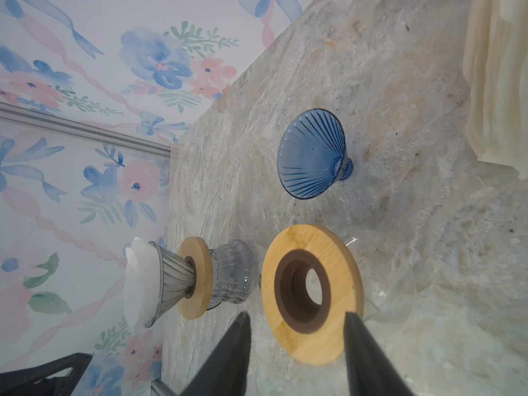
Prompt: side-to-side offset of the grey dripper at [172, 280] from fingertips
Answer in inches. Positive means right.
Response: -6.5

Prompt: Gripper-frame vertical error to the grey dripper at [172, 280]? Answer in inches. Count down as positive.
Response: 5.7

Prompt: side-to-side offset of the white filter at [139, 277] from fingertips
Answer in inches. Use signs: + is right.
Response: -7.6

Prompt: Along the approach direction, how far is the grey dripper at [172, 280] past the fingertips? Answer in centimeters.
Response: 16.3

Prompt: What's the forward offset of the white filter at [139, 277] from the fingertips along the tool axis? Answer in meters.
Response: 0.146

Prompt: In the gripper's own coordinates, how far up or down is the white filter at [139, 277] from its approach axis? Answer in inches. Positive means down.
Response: 4.7

